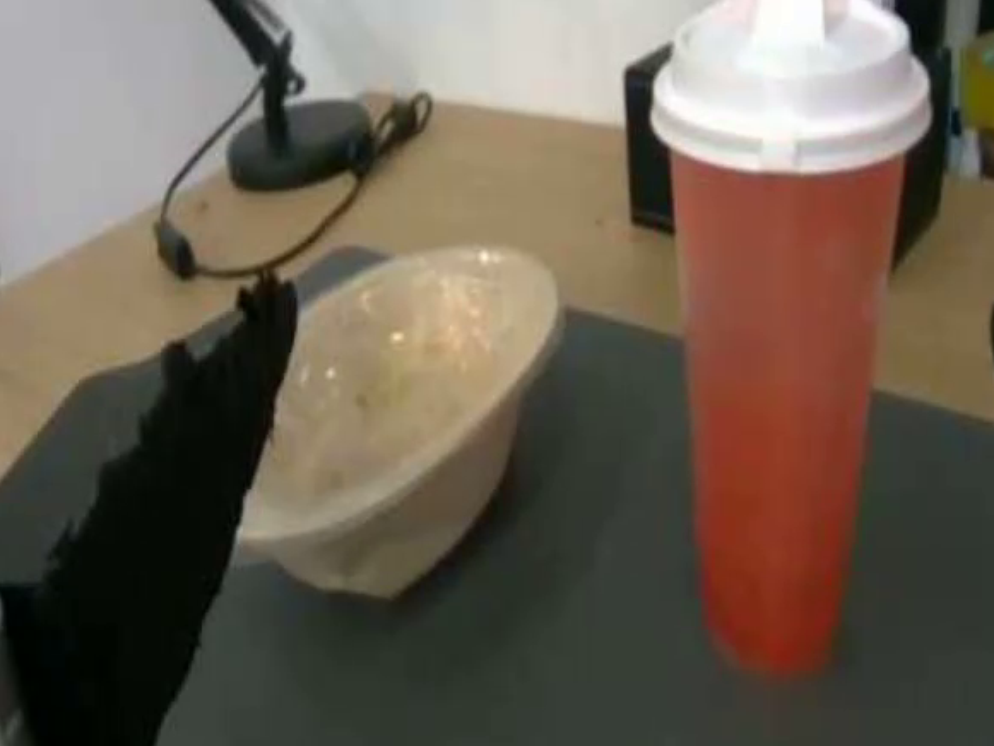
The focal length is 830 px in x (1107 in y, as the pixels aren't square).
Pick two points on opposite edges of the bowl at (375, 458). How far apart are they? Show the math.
Real size ≈ 18.0 cm
Opposite edges: (322, 587), (462, 249)
Size in pixels = √((462 − 322)² + (587 − 249)²) = 366 px
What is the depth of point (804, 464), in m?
0.284
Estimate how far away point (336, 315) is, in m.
0.447
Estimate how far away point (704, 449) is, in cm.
30.6
